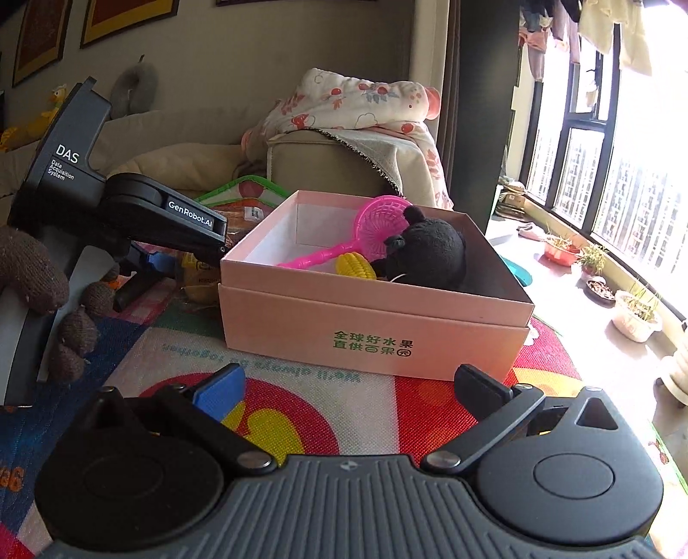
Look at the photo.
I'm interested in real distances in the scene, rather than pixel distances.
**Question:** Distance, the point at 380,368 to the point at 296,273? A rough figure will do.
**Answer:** 83 millimetres

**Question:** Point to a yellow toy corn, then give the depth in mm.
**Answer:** 355,267, 280 millimetres

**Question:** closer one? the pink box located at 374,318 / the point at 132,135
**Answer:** the pink box located at 374,318

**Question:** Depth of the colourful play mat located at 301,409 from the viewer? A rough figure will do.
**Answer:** 178 millimetres

